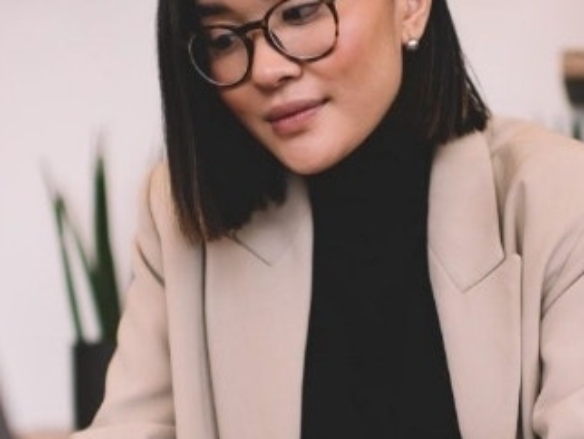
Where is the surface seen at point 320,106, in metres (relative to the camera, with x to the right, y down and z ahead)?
(0.03, -0.12, 1.51)

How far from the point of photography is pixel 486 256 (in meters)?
1.43

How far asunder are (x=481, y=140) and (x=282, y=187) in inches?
9.1

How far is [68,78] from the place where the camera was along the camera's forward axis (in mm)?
2590

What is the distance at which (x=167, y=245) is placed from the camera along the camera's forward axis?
1586 millimetres

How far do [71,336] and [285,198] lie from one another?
1.11 metres

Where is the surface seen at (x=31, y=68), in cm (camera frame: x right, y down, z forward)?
(-48, -28, 262)

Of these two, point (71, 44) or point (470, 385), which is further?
point (71, 44)

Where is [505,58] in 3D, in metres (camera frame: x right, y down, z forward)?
(0.36, -0.27, 2.36)

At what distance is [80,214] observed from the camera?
2.56m

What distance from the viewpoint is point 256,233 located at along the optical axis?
1.57 m

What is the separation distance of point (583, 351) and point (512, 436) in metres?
0.15

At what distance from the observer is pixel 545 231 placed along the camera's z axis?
139 cm

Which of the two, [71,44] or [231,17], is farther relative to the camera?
[71,44]

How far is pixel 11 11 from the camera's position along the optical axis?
264 cm

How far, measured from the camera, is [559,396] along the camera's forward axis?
50.0 inches

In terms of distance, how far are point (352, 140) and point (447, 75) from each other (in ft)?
0.53

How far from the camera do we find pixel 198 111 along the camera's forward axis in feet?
5.28

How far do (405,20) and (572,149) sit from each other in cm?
27

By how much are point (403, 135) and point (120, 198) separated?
40.1 inches
